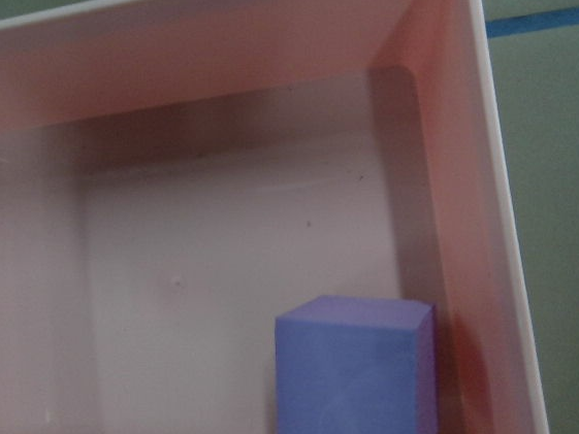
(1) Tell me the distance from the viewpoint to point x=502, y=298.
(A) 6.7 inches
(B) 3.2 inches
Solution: A
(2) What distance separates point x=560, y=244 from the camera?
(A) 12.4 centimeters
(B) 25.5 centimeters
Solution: B
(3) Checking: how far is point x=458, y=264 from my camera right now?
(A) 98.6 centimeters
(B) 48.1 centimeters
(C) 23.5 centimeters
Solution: C
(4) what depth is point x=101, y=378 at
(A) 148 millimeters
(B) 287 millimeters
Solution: B
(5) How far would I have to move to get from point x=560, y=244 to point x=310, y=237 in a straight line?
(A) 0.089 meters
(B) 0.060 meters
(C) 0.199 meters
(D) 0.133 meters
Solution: D
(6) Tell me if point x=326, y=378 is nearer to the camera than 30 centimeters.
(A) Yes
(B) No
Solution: A
